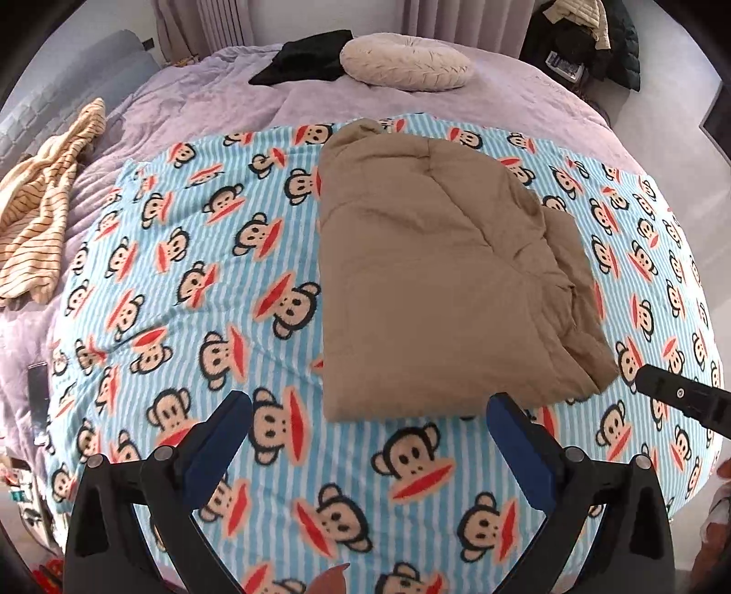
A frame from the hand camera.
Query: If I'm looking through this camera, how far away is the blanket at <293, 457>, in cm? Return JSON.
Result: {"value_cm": 26.3}
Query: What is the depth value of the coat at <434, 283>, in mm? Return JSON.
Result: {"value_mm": 238}
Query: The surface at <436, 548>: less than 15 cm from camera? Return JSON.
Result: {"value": false}
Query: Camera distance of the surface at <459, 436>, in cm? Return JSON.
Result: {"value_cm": 26.9}
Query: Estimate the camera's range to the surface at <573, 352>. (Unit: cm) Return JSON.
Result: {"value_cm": 20.1}
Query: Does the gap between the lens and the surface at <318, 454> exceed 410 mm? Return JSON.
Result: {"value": false}
